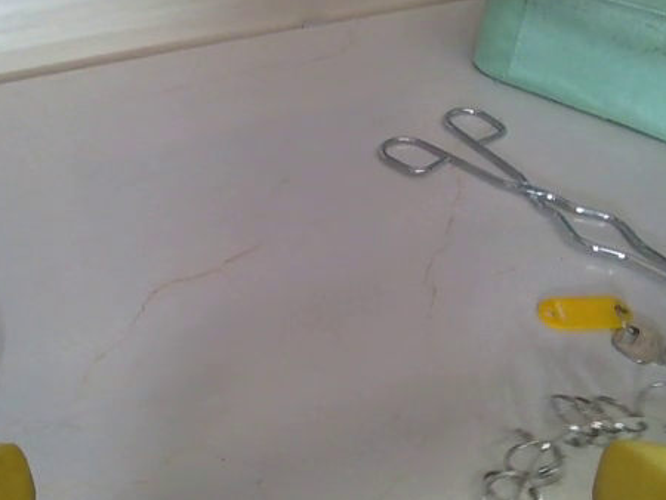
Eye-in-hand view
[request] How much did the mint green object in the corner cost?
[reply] The photo can't tell me that.
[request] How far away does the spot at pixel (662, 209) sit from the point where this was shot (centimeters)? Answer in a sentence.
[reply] The camera is separated from the spot at pixel (662, 209) by 39.0cm.
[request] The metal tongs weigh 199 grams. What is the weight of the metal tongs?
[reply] 199 grams
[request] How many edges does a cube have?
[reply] 12 edges
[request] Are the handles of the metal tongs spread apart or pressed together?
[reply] Spread apart
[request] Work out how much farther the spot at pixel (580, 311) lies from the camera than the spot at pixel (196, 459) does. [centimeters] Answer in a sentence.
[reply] The spot at pixel (580, 311) is farther from the camera than the spot at pixel (196, 459) by 6.4cm.
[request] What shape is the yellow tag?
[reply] The yellow tag is a flat, elongated rectangle with rounded corners at one end.
